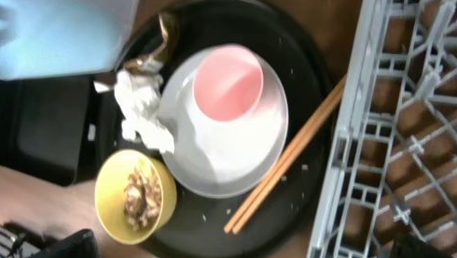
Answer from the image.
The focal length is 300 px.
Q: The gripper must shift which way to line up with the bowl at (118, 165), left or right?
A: left
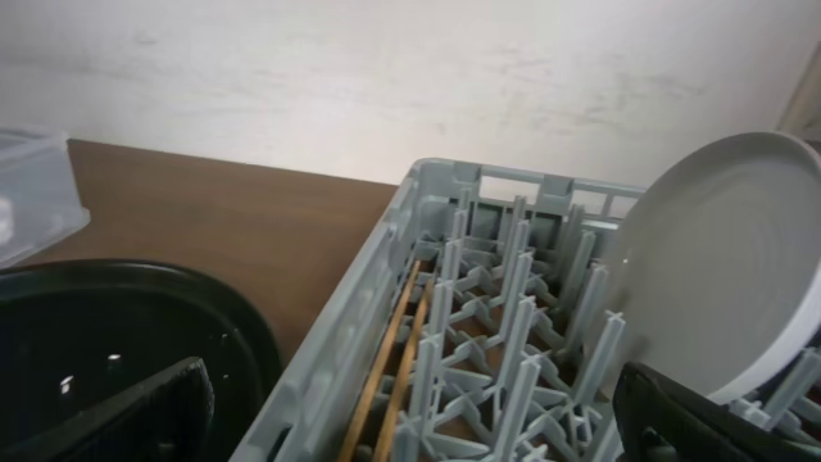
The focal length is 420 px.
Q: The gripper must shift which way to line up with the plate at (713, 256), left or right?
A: right
